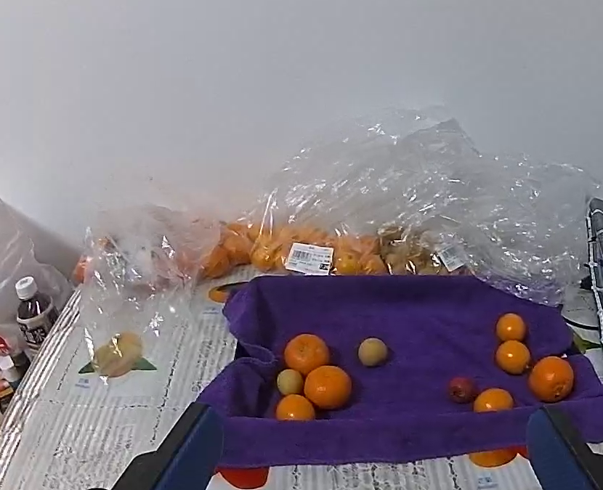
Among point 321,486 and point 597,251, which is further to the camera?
point 597,251

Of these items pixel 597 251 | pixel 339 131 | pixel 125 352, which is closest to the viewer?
pixel 125 352

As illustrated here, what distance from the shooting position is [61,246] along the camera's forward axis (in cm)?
69.2

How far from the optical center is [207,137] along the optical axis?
0.612 m

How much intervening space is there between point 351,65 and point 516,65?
0.772ft

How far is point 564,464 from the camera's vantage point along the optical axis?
7.7 centimetres

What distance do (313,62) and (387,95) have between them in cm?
11.0

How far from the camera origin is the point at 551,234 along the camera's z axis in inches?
18.47

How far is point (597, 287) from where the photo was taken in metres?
0.458

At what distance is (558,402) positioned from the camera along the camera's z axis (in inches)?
12.17

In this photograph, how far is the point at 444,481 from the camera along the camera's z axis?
29.7cm

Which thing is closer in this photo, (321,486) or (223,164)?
(321,486)

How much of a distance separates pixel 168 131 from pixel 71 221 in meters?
0.232

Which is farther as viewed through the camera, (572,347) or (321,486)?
(572,347)

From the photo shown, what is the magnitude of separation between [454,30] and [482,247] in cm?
30.3

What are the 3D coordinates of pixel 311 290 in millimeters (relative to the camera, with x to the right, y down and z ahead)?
(11, 50, 492)

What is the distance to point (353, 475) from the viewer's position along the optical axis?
1.022 feet

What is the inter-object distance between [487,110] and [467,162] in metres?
0.135

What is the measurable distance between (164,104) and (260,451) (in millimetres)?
478

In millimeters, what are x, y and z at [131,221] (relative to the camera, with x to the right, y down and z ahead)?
(-208, -31, 517)

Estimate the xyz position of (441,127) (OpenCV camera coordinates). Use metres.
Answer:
(0.190, -0.168, 0.588)

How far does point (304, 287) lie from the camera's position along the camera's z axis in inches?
19.38

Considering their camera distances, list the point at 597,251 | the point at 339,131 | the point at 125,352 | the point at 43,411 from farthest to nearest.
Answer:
the point at 339,131 → the point at 597,251 → the point at 125,352 → the point at 43,411
